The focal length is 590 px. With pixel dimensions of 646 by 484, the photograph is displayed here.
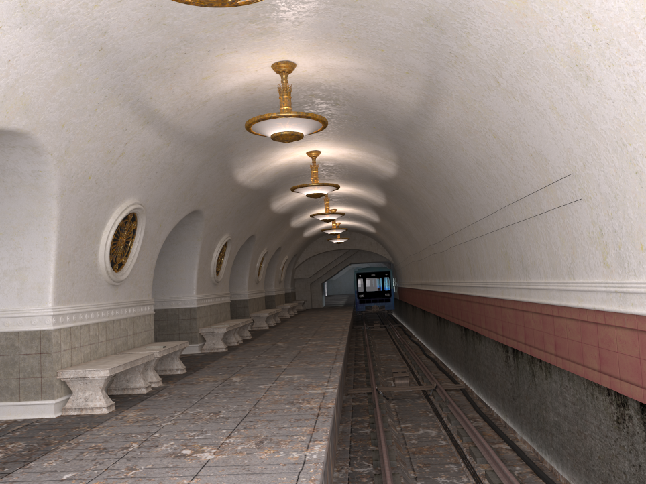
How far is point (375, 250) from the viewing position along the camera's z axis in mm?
31046

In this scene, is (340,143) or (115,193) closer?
(115,193)

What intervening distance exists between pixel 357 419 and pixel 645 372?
249 inches

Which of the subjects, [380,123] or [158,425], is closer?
[158,425]

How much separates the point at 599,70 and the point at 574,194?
158 cm

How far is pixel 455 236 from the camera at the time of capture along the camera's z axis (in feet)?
38.1

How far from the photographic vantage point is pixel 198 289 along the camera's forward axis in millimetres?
12882

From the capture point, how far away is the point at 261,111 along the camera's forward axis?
8899mm

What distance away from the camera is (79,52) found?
523 centimetres

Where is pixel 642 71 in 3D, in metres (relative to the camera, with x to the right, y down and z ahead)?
(1.93, -1.03, 3.61)

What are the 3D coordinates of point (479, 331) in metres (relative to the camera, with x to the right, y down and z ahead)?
(2.81, 1.61, 10.69)

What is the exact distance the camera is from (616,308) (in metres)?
4.85

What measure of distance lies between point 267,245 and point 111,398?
42.2 feet

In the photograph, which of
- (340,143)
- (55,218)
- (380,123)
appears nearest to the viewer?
(55,218)

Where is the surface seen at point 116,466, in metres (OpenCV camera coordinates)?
(-1.61, 1.74, 4.61)

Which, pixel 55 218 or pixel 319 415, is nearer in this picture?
pixel 319 415

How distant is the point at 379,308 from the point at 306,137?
83.1ft

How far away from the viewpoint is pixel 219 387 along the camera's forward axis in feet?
26.4

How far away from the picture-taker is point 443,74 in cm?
621

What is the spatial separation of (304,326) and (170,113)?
1259cm

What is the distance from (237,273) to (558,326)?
13371 millimetres

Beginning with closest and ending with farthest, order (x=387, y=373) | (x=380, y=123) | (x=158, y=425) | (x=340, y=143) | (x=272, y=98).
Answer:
1. (x=158, y=425)
2. (x=272, y=98)
3. (x=380, y=123)
4. (x=340, y=143)
5. (x=387, y=373)

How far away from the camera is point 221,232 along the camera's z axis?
13681 mm
